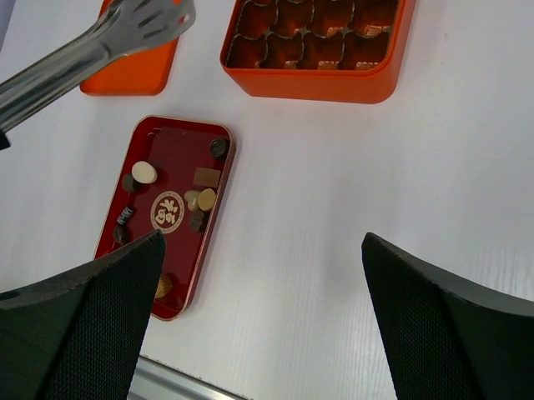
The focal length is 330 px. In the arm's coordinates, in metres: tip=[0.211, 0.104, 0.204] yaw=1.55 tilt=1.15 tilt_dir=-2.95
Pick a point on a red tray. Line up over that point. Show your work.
Red tray: pixel (175, 145)
Spot straight below the gripper: (349, 259)
Error right in the image ≈ -0.221 m
Error up in the image ≈ 0.153 m
Image right, in the arm's axes = (cos(yaw), sin(yaw)) = (cos(1.55), sin(1.55)) = (0.021, 1.000)
Image up, in the arm's axes = (-sin(yaw), cos(yaw)) = (-1.000, 0.021)
Move = error right × image right + error up × image up = -0.221 × (0.021, 1.000) + 0.153 × (-1.000, 0.021) = (-0.158, -0.218) m
New position = tip + move = (0.211, 0.104) + (-0.158, -0.218) = (0.053, -0.114) m
Distance to move = √((-0.158)² + (-0.218)²) = 0.269 m
Lined up to begin with (within 0.02 m)? 0.269 ≥ 0.02, so no
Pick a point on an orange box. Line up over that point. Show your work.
Orange box: pixel (330, 50)
Spot straight below the gripper: (349, 259)
Error right in the image ≈ -0.002 m
Error up in the image ≈ 0.216 m
Image right, in the arm's axes = (cos(yaw), sin(yaw)) = (cos(1.55), sin(1.55)) = (0.021, 1.000)
Image up, in the arm's axes = (-sin(yaw), cos(yaw)) = (-1.000, 0.021)
Move = error right × image right + error up × image up = -0.002 × (0.021, 1.000) + 0.216 × (-1.000, 0.021) = (-0.216, 0.003) m
New position = tip + move = (0.211, 0.104) + (-0.216, 0.003) = (-0.005, 0.107) m
Distance to move = √((-0.216)² + 0.003²) = 0.216 m
Lined up to begin with (within 0.02 m)? 0.216 ≥ 0.02, so no
